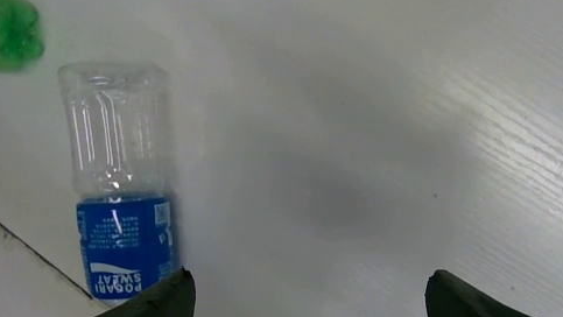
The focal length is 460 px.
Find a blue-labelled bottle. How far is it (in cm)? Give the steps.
Location: (114, 101)
Opposite edges: (75, 186), (165, 175)
Apparent span = sqrt((165 - 75)^2 + (186 - 175)^2) = 91 px
Real span: about 6.5 cm
Depth = focal length * real span / apparent span = 460 * 6.5 / 91 = 32.9 cm
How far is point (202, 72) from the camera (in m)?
0.336
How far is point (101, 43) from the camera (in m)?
0.355
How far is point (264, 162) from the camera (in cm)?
33.4
